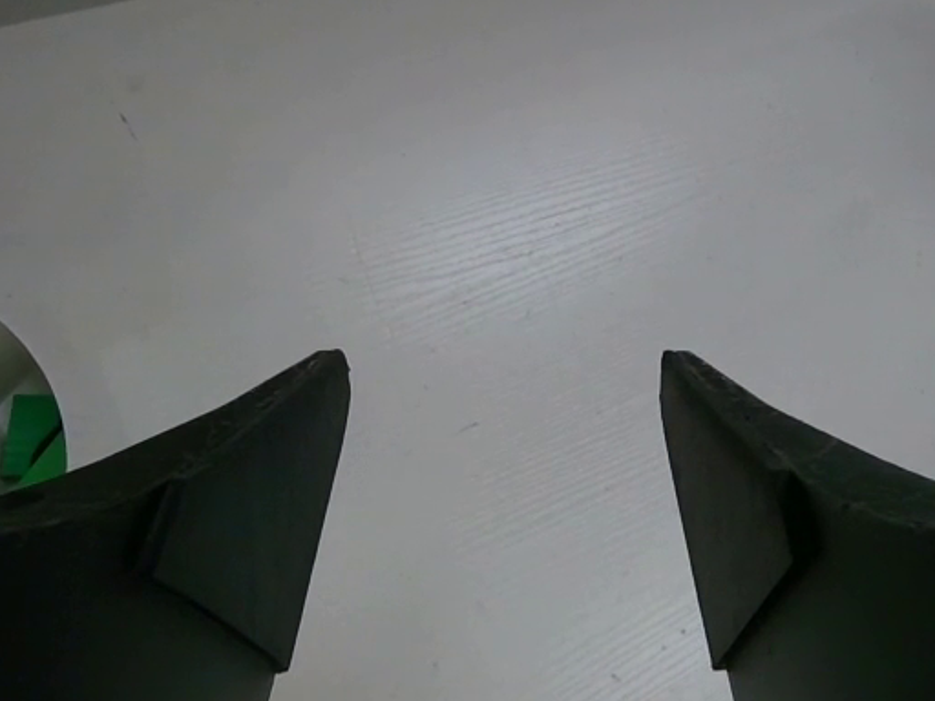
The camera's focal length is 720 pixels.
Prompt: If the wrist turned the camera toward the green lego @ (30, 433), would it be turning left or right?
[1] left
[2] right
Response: [1] left

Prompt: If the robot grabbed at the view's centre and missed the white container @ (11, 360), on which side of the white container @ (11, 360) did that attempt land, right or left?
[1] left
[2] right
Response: [2] right

